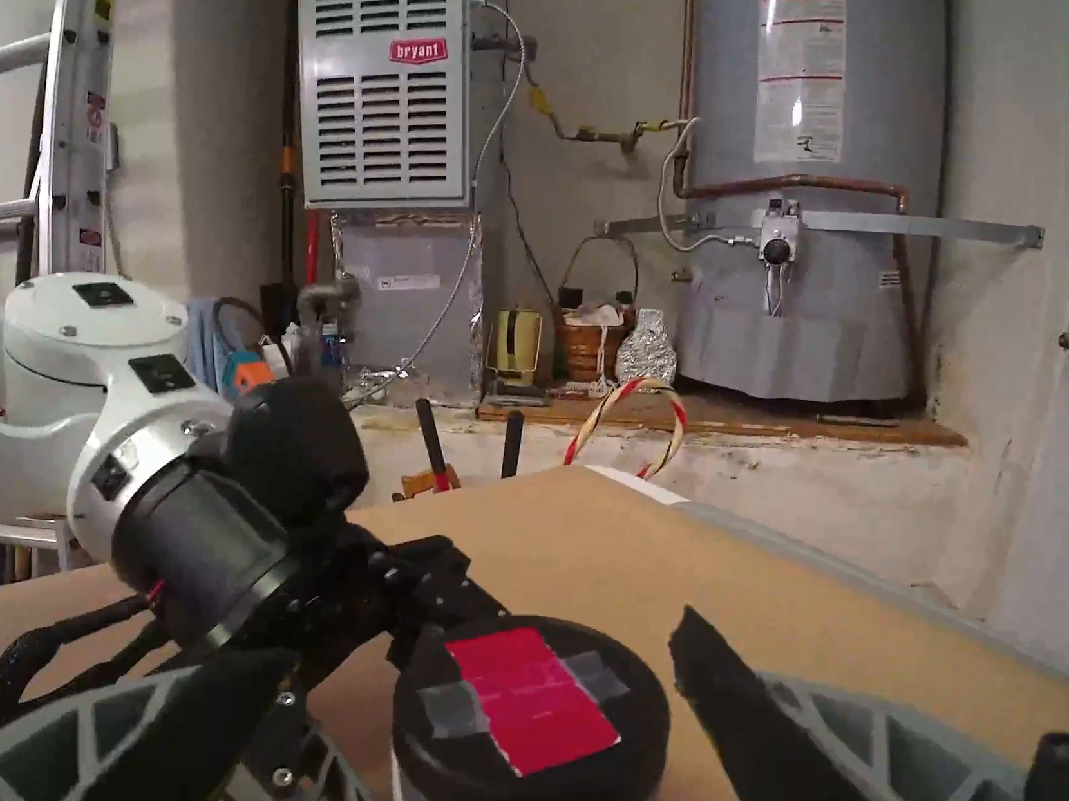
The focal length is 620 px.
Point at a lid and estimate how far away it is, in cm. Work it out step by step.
Pixel: (528, 707)
Edges: (394, 713), (667, 743)
Size in pixels = √((667 − 394)² + (743 − 713)²) = 275 px
Physical size ≈ 6.7 cm
Distance from the camera = focal length × physical size ÷ size in pixels = 620 × 6.7 ÷ 275 = 15.1 cm
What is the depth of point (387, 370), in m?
1.56
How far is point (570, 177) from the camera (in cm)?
183.0
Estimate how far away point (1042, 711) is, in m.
0.25
